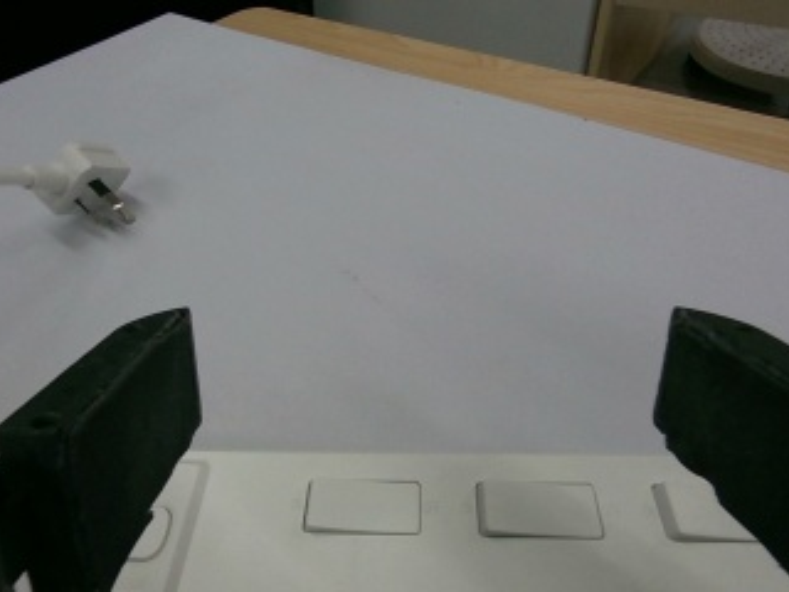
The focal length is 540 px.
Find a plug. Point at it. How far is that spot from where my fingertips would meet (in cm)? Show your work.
Where the fingertips would meet: pixel (421, 327), depth ≈ 11.2 cm
Plug: pixel (80, 178), depth ≈ 24.6 cm
Forward = object depth - fingertip depth = 24.6 - 11.2 = 13.4 cm
Right of the fingertips ≈ -14.7 cm
Down from the fingertips ≈ -6.0 cm
Straight-line distance = √(forward² + right² + down²) = √(13.4² + (-14.7)² + (-6.0)²) = 20.8 cm
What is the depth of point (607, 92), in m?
0.366
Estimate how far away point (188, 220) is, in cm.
27.0
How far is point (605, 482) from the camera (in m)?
0.136
